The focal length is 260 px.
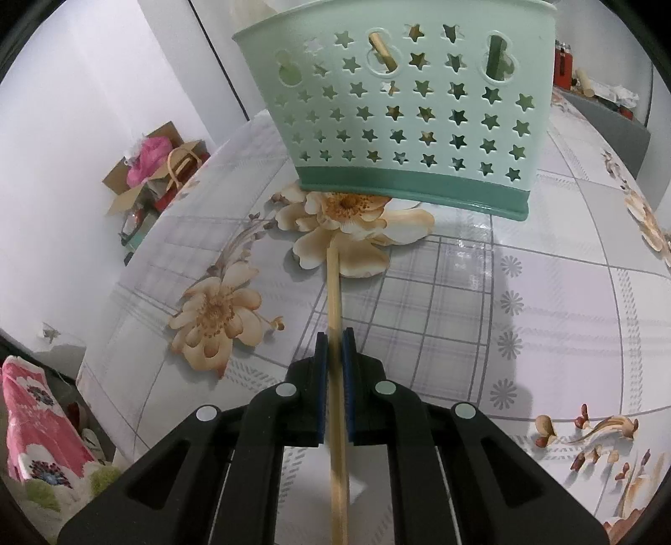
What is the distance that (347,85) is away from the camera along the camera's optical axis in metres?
0.118

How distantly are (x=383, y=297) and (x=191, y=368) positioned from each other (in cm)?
13.1

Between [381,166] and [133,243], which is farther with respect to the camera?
[133,243]

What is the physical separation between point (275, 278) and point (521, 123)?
0.578 feet

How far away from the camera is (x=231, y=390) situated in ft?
0.429

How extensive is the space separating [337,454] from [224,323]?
0.108 metres

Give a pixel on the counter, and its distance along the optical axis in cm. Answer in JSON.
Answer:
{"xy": [524, 294], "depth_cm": 11.4}

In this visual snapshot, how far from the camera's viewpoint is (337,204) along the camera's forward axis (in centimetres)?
18.9

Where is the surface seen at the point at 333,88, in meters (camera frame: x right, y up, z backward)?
(0.001, 0.110, -0.122)

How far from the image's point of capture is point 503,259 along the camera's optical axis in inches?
5.07

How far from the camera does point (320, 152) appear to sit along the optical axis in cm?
17.3

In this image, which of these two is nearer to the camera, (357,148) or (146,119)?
(357,148)

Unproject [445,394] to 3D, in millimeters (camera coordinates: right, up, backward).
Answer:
(52, -55, -102)

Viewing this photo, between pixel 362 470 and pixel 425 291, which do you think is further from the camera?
pixel 425 291

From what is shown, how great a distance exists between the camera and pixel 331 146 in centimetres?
16.4

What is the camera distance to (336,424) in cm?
10.8

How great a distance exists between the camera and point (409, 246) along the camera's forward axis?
0.152 m

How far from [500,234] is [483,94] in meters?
0.087

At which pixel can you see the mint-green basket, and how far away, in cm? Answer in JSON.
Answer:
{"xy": [403, 113], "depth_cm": 12.1}
